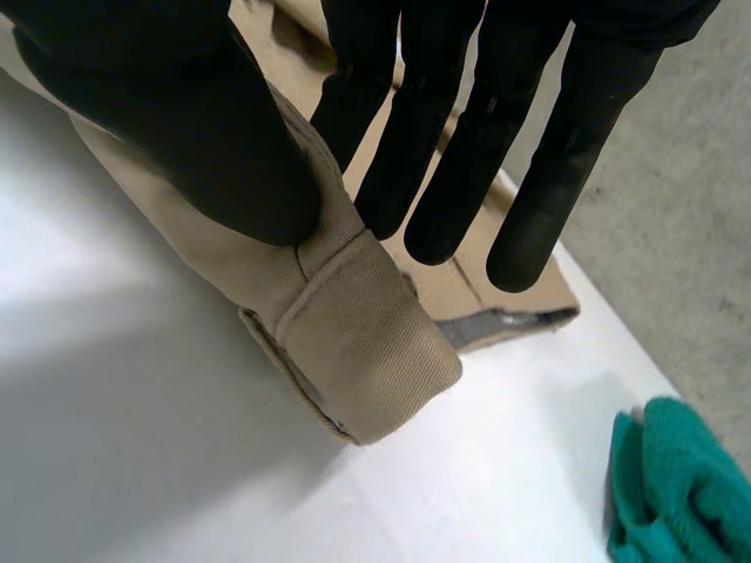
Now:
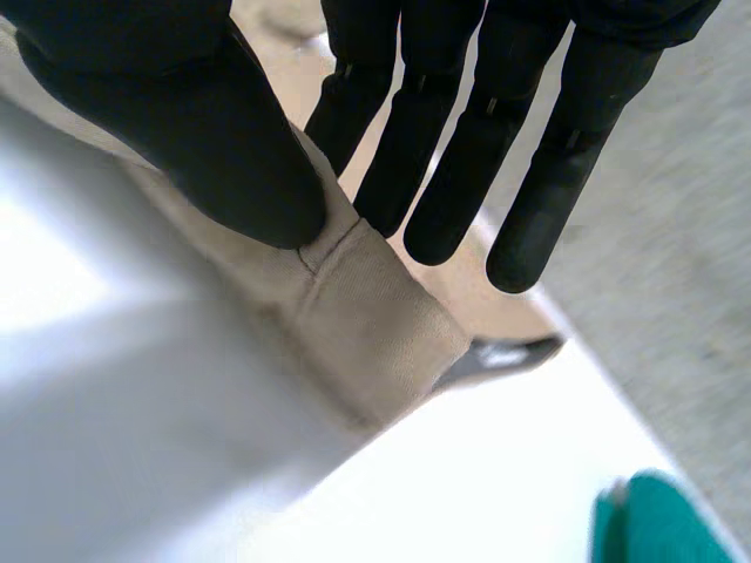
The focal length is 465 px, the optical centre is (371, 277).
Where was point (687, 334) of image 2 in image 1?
[703, 288]
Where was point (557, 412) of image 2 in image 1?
[580, 347]
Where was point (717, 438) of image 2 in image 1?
[730, 384]
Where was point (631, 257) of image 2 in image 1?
[651, 216]
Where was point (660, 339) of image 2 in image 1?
[677, 293]
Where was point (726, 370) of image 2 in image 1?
[740, 320]
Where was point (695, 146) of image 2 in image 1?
[714, 108]
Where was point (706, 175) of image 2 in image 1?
[725, 136]
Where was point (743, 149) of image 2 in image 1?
out of view
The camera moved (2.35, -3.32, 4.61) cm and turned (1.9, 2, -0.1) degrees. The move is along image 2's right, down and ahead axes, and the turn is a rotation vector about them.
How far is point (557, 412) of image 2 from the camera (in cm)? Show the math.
Same point in image 1: (580, 347)
Lens distortion: small
Corrected for the turn = (580, 347) rotated by (-1.9, -2, 0.1) degrees = (562, 362)
Shift in y = 362 - 412 = -50 px
Pixels from centre = 362 - 277 = 85 px
Depth = (focal length × move down - pixels from centre × move ahead) / shift = (465 × (-3.32) - 85 × 4.61) / (-50) = (-1543.8 - 391.85) / (-50) = -1935.65 / (-50) = 38.7 cm
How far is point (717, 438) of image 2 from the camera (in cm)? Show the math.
Same point in image 1: (730, 384)
Lens distortion: small
Corrected for the turn = (730, 384) rotated by (-1.9, -2, 0.1) degrees = (707, 398)
Shift in y = 398 - 438 = -40 px
Pixels from centre = 398 - 277 = 121 px
Depth = (focal length × move down - pixels from centre × move ahead) / shift = (465 × (-3.32) - 121 × 4.61) / (-40) = (-1543.8 - 557.81) / (-40) = -2101.61 / (-40) = 52.5 cm
